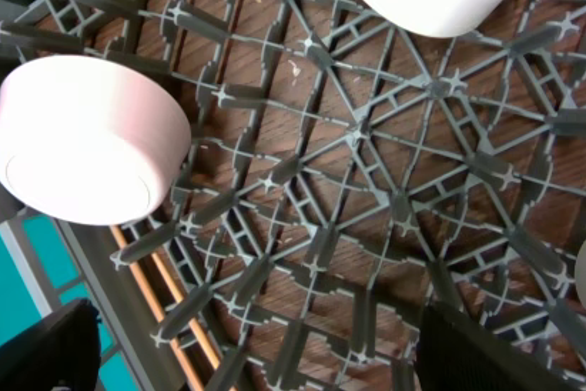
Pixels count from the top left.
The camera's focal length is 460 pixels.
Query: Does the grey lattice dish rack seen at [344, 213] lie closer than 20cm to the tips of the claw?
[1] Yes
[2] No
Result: 2
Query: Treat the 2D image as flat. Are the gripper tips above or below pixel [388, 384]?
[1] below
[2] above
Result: 2
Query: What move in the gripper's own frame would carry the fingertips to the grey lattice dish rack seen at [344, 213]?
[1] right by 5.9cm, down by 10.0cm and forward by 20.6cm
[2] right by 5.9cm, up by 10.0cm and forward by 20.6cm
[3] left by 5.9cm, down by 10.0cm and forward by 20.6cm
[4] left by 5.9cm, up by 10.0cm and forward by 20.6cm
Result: 1
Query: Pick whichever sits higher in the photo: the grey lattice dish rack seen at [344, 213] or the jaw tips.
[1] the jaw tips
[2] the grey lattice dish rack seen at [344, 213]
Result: 2
